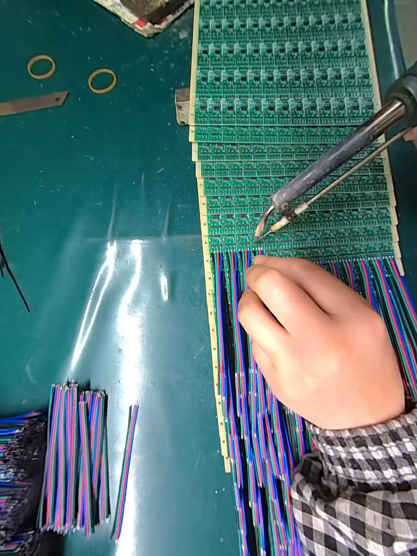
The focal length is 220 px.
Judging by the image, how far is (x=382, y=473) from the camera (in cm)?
11.3

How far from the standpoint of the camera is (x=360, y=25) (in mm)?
207

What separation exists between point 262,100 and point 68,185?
0.693 feet

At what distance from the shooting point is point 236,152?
0.191 metres

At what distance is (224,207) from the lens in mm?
189

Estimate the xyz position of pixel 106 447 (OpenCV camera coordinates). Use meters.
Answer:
(-0.087, 0.145, 0.187)

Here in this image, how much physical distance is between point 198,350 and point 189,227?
0.121 meters

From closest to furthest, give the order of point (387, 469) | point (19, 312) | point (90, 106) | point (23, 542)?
point (387, 469), point (23, 542), point (19, 312), point (90, 106)

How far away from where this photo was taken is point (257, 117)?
0.192 m

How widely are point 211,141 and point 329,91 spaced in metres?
0.115

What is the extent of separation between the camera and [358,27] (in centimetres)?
20.7

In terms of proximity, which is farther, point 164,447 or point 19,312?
point 19,312

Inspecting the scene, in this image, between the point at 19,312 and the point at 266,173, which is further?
the point at 19,312

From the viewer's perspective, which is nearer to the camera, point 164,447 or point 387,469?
point 387,469

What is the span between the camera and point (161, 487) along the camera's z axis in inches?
7.13

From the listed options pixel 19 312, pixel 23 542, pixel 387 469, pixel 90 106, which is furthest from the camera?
pixel 90 106

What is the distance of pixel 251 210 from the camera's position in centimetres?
18.9

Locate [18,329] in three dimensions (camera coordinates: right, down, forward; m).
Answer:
(-0.180, 0.049, 0.208)

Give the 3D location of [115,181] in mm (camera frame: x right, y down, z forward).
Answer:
(-100, -105, 238)

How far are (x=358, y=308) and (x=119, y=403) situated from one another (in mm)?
201

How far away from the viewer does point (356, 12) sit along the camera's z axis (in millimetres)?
211

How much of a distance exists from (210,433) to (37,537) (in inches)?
5.63

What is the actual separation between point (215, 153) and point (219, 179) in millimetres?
23
